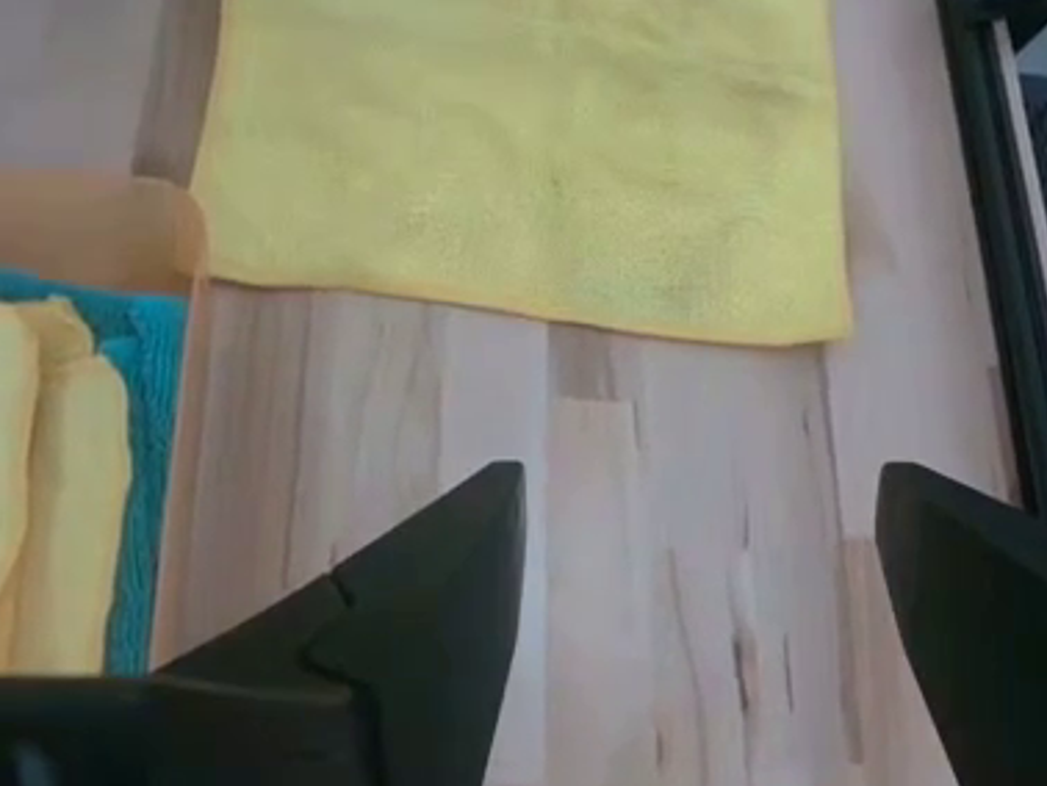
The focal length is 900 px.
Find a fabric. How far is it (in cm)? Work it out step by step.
Pixel: (519, 131)
Opposite edges: (221, 38), (834, 116)
Size in the image = sqrt((834 - 221)^2 + (116 - 38)^2) = 618 px
Physical size ≈ 29.9 cm
Distance = focal length * physical size / size in the image = 900 * 29.9 / 618 = 43.5 cm
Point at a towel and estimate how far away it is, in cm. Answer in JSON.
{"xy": [131, 319], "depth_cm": 31.5}
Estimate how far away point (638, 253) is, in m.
0.415
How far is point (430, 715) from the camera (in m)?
0.070
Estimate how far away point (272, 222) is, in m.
0.376
